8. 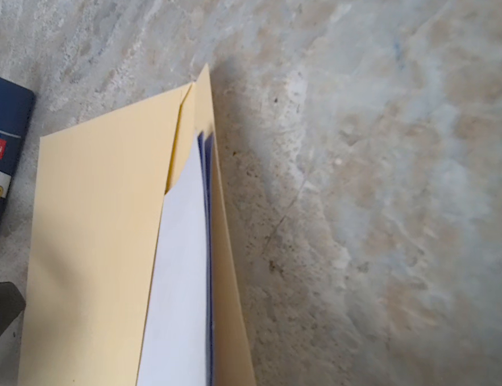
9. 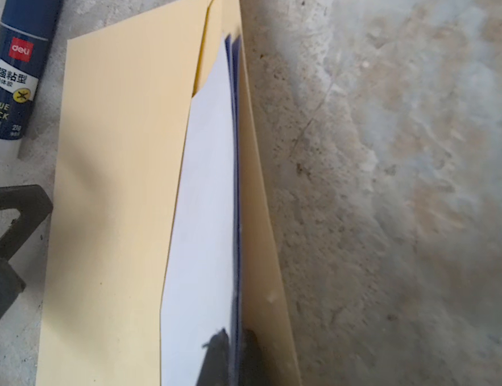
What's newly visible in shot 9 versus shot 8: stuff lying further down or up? Down
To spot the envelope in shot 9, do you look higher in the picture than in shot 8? Yes
